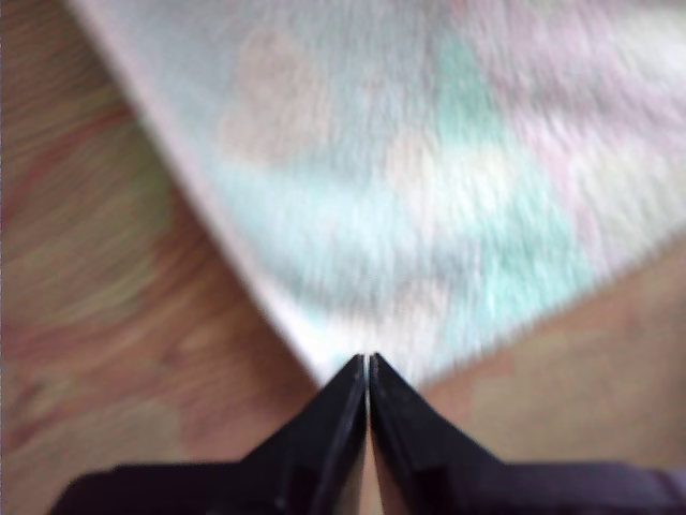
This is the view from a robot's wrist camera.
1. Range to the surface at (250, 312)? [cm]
13.9cm.
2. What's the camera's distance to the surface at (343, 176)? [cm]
13.3cm.
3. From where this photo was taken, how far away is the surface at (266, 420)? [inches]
5.7in.
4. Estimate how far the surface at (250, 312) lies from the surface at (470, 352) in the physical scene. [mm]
66mm.
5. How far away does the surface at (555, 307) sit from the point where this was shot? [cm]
14.4cm.
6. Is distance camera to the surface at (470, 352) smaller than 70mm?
No.
